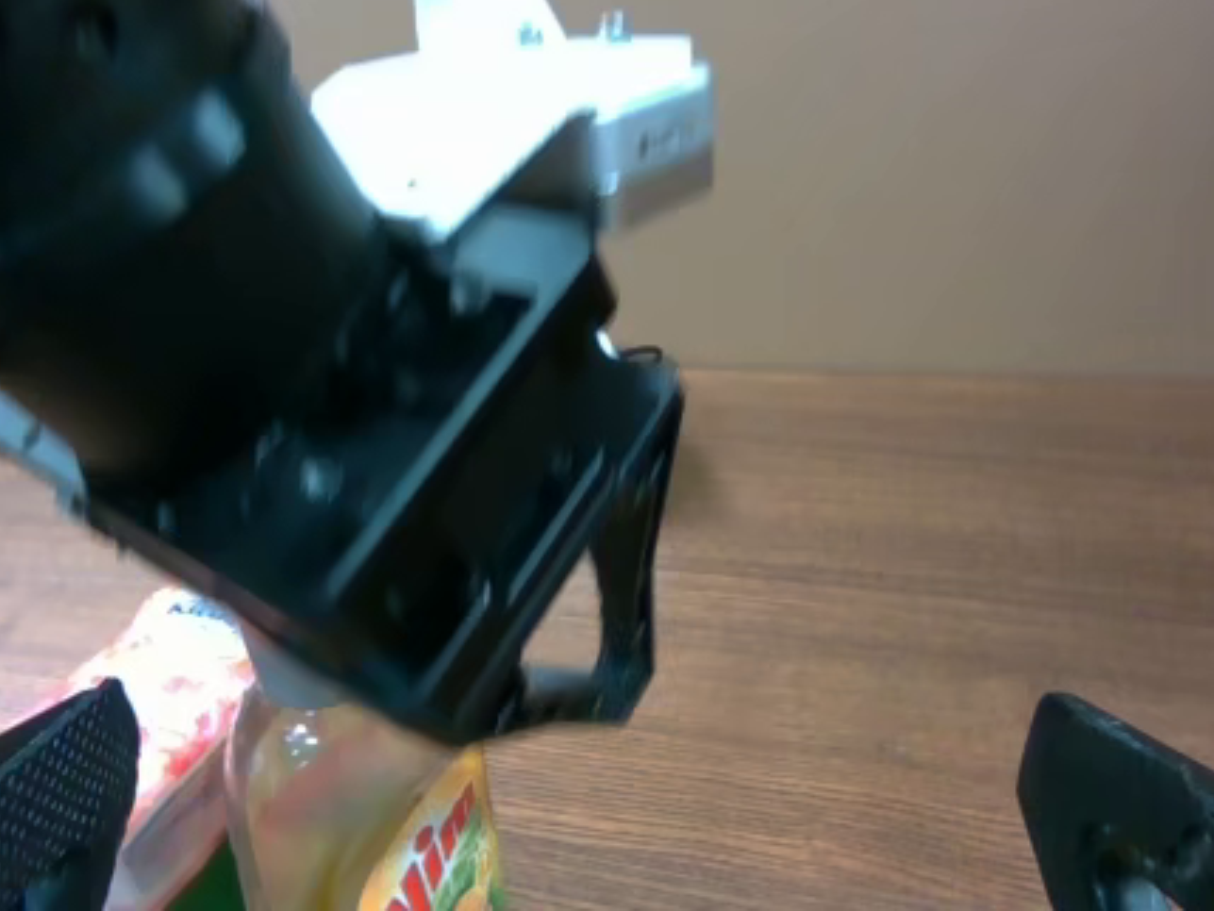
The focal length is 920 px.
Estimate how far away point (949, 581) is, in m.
0.411
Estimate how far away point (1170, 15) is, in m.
0.486
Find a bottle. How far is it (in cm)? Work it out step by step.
Pixel: (357, 813)
Endpoints: (227, 770), (485, 770)
Size in the image = 485 - 227 = 258 px
True size ≈ 5.4 cm
Depth = focal length × true size / size in the image = 920 × 5.4 / 258 = 19.3 cm
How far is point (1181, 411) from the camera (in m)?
0.535
